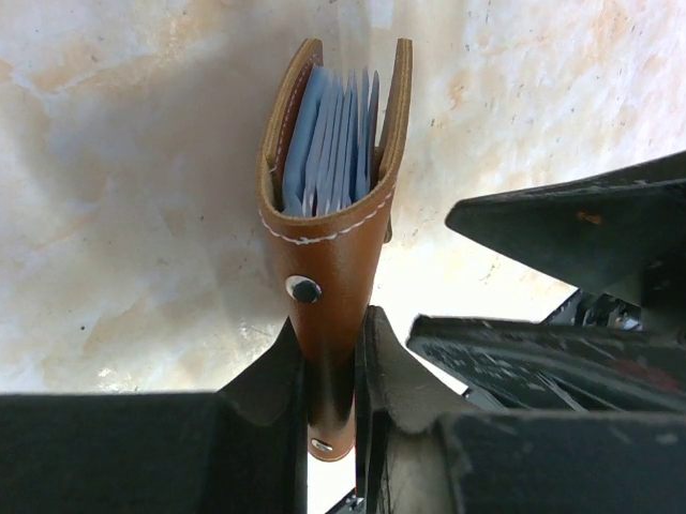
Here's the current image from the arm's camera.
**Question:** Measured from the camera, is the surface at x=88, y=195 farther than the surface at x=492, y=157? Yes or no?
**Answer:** No.

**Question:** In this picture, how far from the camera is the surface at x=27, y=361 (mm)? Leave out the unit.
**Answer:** 120

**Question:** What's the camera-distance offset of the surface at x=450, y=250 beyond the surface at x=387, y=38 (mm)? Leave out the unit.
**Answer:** 80

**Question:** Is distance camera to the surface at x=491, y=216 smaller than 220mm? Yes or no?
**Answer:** Yes.

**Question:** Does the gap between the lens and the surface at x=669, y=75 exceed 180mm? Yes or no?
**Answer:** Yes.

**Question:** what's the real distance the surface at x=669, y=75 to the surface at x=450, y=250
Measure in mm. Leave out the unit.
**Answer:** 248

